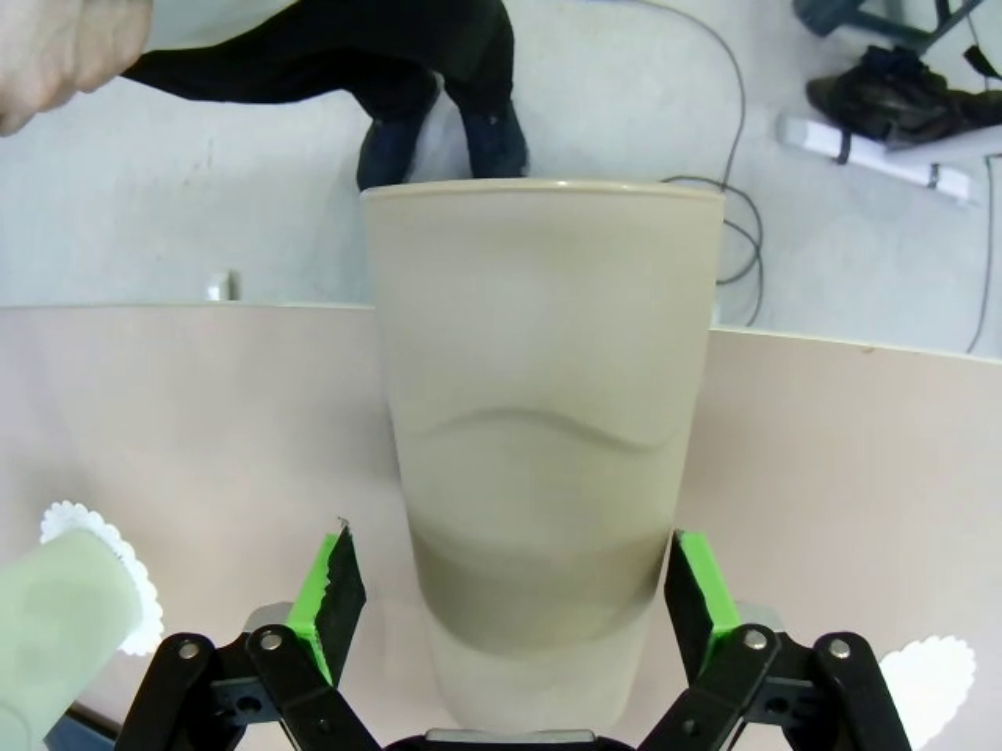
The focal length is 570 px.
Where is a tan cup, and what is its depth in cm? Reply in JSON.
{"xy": [542, 359], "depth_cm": 10.4}
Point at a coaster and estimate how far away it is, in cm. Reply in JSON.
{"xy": [140, 585], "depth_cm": 23.8}
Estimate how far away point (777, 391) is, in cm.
17.9
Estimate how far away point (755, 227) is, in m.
0.970
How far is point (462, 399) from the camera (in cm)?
11.1
